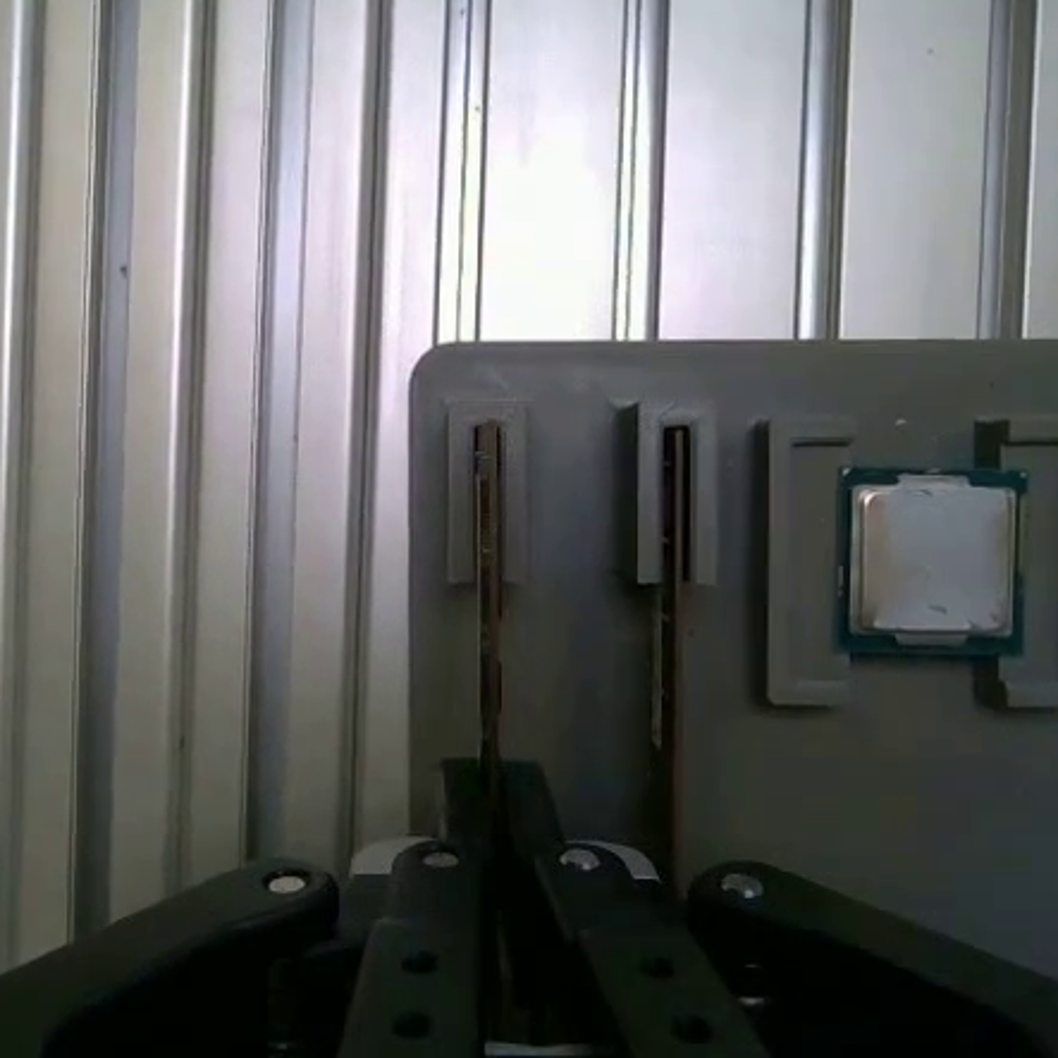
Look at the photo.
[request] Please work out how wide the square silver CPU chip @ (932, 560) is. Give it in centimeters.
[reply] 3.4 cm
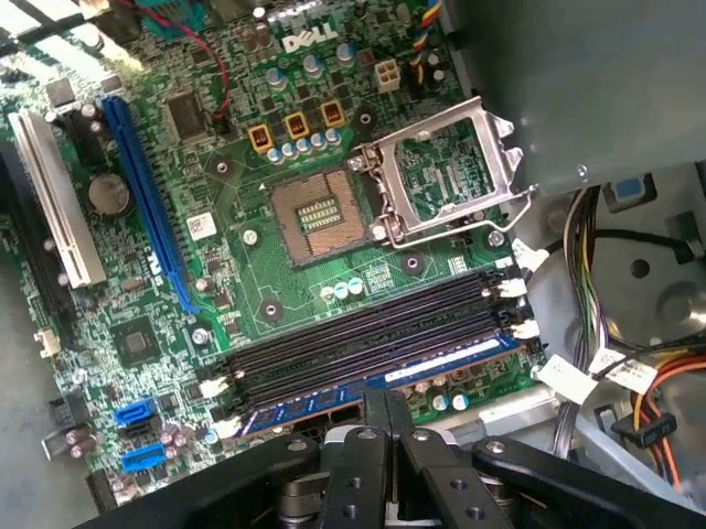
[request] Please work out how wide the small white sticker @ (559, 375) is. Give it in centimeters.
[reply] 1.3 cm
